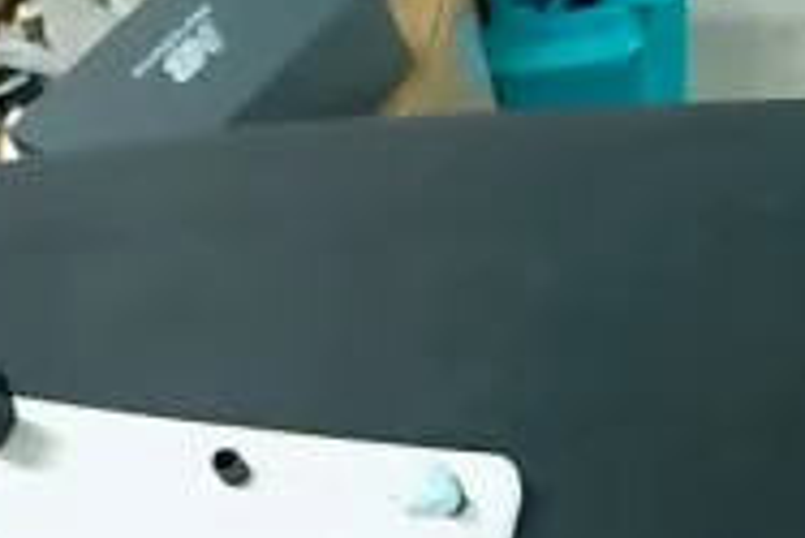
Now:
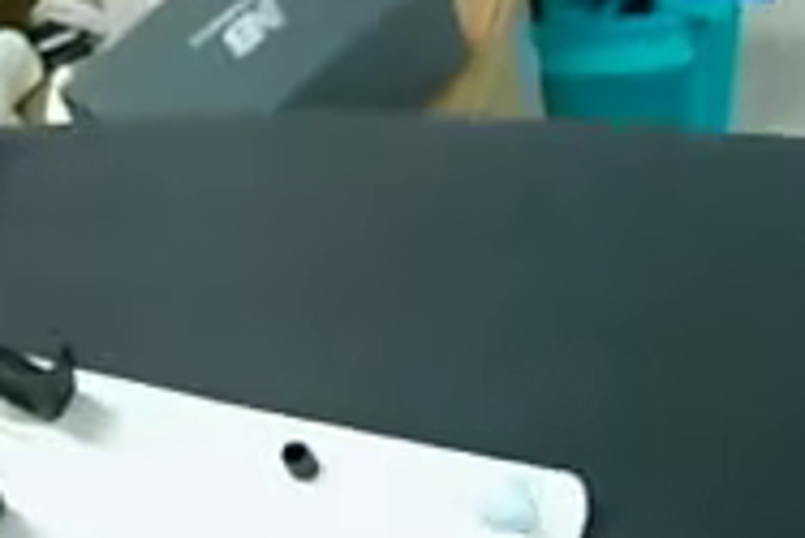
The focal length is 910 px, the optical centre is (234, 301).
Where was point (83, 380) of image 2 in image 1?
[23, 408]
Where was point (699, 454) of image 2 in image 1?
[633, 426]
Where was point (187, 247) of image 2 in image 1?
[121, 270]
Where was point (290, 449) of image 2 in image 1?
[220, 457]
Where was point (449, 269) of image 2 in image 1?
[374, 266]
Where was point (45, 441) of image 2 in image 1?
out of view
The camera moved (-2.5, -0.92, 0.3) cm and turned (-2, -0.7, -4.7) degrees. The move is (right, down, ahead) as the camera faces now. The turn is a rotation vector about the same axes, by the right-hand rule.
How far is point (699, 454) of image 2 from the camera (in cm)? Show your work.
Same point in image 1: (633, 426)
Lens distortion: too large to triangulate
Depth by eye ~ 27.7 cm
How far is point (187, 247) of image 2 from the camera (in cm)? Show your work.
Same point in image 1: (121, 270)
Lens distortion: small
Corrected for the turn = (121, 270) rotated by (2, 0.7, 4.7) degrees = (136, 230)
Disparity in x = 136 - 187 = -51 px
Pixels from centre = 136 - 234 = -98 px
Depth = (focal length * move right - pixels from centre * move ahead) / disparity = (910 * (-2.5) - (-98) * 0.3) / (-51) = (-2275 - (-29.4)) / (-51) = -2245.6 / (-51) = 44.0 cm
